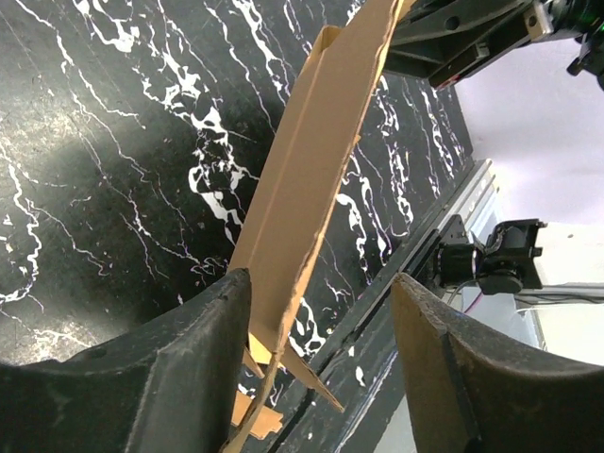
Work out how far the spot at pixel (329, 302) is from the camera's viewpoint. Answer in m.

0.43

Could you figure out which of the spot at pixel (486, 283) and the spot at pixel (515, 343) is farther away?

spot at pixel (486, 283)

Guess how far the spot at pixel (427, 381) is from the lens. Answer in m.

0.10

Can you tell how far the spot at pixel (129, 292) is from the camera (m)?

0.29

Can you tell how far the spot at pixel (68, 101) is from the camera (m)?

0.27

Say the depth of the spot at pixel (501, 35). Answer in m.

0.26

